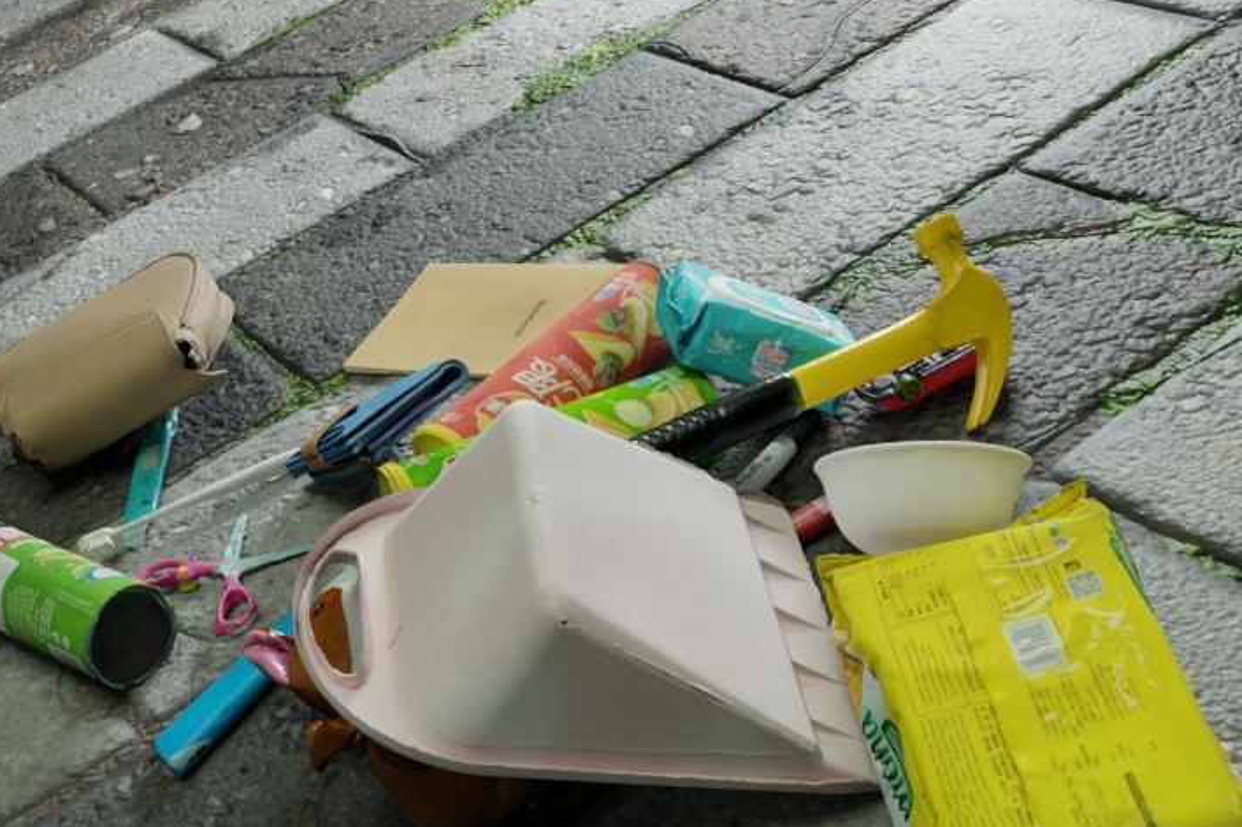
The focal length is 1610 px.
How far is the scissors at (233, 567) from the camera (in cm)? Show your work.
Edges: (296, 546), (222, 636)
Real size across the view ≈ 8.0 cm
Size in pixels = √((296 - 222)² + (636 - 546)²) = 117 px
Depth = focal length · real size / size in pixels = 1610 · 8.0 / 117 = 110.1 cm
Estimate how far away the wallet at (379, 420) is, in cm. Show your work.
Edges: (290, 473), (467, 368)
Real size across the view ≈ 14.3 cm
Size in pixels = √((467 - 290)² + (473 - 368)²) = 206 px
Depth = focal length · real size / size in pixels = 1610 · 14.3 / 206 = 111.8 cm
